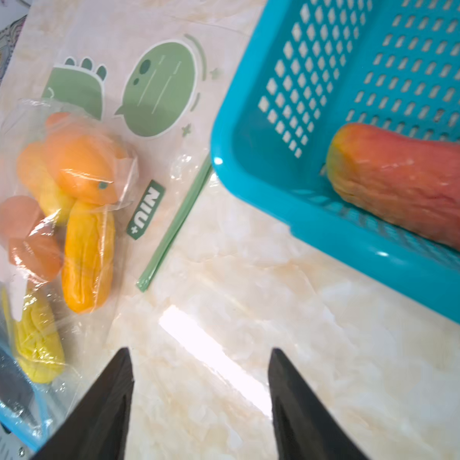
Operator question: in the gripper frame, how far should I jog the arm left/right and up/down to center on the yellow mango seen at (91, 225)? 4.6 inches left, then 1.3 inches down
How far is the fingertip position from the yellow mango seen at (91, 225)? roughly 8.1 inches
